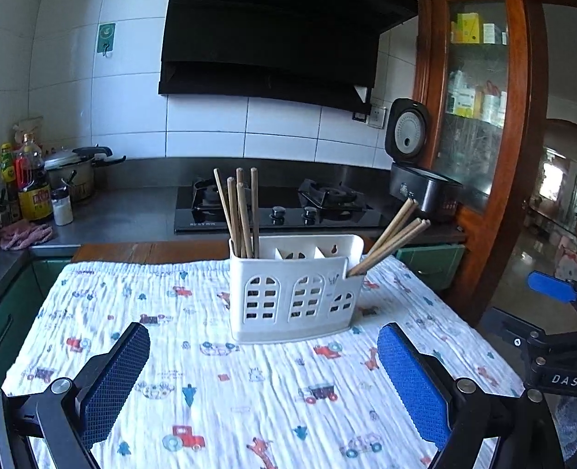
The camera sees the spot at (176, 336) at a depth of 0.376 meters.
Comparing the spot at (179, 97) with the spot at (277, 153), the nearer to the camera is the spot at (179, 97).
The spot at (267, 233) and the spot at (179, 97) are 0.675 meters apart.
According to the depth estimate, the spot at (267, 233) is 0.804 meters from the camera.
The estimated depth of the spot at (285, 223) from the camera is 0.875 meters.
